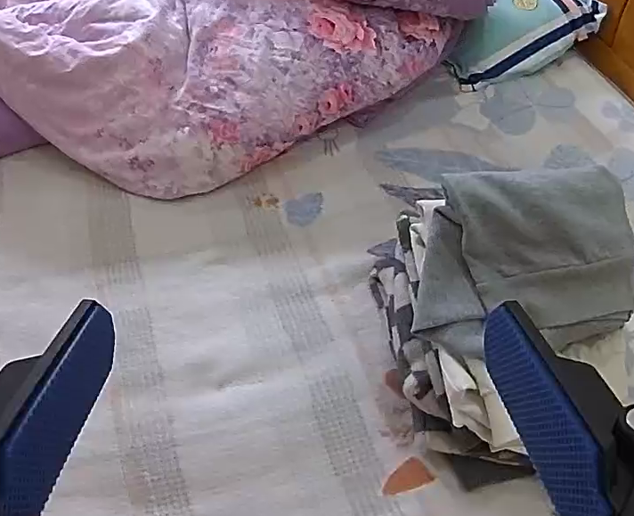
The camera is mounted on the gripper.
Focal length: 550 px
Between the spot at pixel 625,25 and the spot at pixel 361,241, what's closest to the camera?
the spot at pixel 361,241
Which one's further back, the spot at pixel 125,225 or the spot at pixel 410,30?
the spot at pixel 410,30
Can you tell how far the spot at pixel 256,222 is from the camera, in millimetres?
approximately 805 mm
